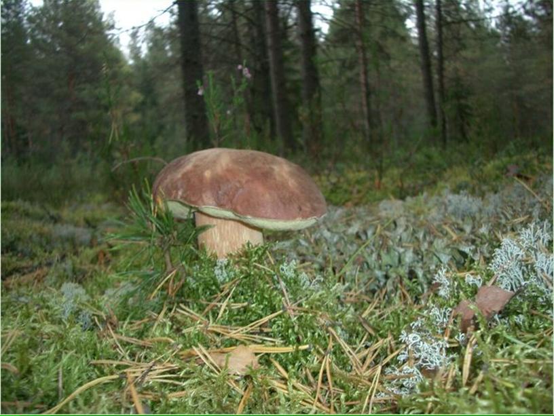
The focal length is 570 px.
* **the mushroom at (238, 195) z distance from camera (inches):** 16.5
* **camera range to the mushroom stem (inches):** 18.6
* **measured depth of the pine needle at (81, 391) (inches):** 11.8
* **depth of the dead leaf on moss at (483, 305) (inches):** 13.3
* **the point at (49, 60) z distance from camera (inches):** 22.4
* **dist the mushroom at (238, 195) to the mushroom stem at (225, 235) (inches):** 2.5
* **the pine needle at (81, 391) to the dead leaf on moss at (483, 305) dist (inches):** 9.2
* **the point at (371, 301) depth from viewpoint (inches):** 18.0
